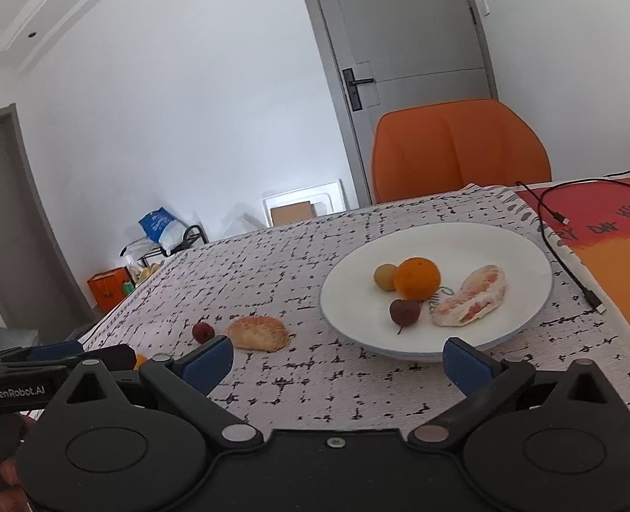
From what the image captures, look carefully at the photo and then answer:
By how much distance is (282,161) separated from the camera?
71.81 inches

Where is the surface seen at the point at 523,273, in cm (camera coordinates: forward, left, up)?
(25.0, -18.5, -1.5)

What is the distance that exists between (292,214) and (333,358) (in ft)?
5.453

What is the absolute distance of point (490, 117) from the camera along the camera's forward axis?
28.65 inches

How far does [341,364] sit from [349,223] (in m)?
0.324

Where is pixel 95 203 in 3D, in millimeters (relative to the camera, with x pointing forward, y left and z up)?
(2140, 1734, 412)

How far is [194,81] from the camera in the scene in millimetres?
1681

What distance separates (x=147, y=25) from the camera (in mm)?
1518

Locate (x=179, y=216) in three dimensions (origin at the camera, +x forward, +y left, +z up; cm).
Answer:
(209.9, 93.0, 26.7)

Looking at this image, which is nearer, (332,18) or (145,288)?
(145,288)

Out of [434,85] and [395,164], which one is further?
[434,85]

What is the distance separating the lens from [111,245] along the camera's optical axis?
7.486 ft

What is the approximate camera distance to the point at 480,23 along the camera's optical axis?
1250mm

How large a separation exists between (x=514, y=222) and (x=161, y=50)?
2.139 meters

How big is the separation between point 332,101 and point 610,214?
60.71 inches

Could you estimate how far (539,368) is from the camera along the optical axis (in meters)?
0.183

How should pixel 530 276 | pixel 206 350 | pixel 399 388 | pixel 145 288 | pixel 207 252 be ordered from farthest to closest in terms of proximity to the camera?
pixel 207 252 → pixel 145 288 → pixel 530 276 → pixel 399 388 → pixel 206 350

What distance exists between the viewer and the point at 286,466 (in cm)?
4.8

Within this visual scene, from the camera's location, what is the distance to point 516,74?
1.126 meters

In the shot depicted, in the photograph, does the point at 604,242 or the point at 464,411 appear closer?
the point at 464,411

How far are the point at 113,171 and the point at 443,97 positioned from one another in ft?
7.294

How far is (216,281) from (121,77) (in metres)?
2.101

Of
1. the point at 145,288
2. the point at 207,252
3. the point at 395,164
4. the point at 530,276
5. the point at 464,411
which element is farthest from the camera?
the point at 395,164
